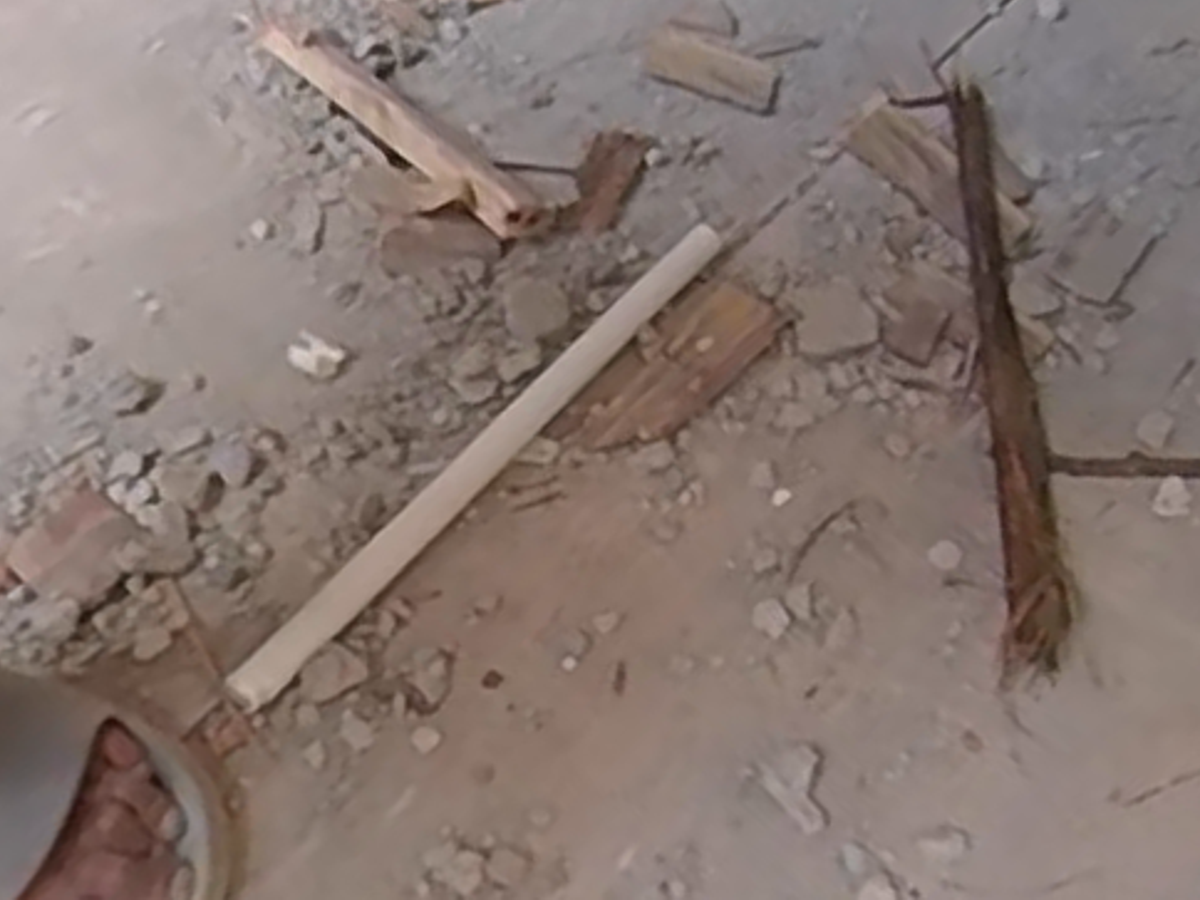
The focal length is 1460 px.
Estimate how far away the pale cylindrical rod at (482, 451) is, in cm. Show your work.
Opposite edges: (237, 702), (718, 234)
Actual size ≈ 35.0 cm
Apparent size = √((718 - 237)² + (702 - 234)²) = 671 px
Distance = focal length · actual size / apparent size = 1460 · 35.0 / 671 = 76.2 cm
